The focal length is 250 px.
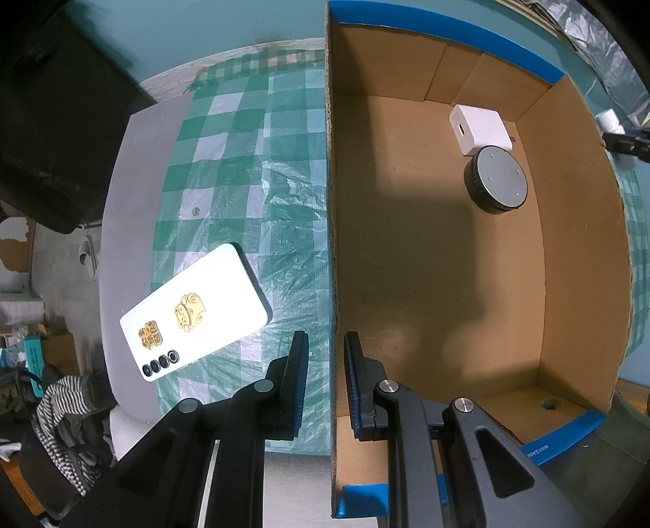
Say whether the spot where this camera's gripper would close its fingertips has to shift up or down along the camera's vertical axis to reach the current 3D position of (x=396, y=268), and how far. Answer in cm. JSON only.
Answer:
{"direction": "up", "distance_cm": 3.8}

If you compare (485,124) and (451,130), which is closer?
(485,124)

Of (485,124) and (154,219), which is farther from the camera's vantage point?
(154,219)

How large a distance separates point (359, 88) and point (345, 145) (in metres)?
0.067

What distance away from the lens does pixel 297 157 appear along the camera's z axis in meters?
0.198

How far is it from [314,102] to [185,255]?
0.188 metres

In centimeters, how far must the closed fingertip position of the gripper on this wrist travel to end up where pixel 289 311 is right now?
6.8

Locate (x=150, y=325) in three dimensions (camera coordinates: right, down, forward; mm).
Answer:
(-164, 49, 191)

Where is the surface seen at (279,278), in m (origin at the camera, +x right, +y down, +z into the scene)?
(-0.035, 0.004, 0.194)

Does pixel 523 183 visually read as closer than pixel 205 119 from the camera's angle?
Yes

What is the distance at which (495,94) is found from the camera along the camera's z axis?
15.3cm

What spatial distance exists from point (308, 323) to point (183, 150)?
0.213m

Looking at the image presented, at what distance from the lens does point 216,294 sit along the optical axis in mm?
191

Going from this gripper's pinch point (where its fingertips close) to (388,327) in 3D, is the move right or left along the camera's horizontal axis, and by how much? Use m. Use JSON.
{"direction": "right", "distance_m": 0.051}

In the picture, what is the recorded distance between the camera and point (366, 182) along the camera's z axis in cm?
19.3

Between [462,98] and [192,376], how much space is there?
377 mm

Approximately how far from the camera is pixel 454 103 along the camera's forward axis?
0.609 ft

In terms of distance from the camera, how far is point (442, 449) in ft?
0.200

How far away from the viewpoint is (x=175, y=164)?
0.672 feet

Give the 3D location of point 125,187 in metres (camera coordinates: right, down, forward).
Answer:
(-0.227, -0.099, 0.207)

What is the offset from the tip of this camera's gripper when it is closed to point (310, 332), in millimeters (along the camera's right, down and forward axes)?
(-10, 12, 61)

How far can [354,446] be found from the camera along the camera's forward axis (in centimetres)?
13.7

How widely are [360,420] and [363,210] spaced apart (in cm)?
15.9

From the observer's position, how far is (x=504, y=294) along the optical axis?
0.599 feet

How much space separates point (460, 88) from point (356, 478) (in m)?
0.320
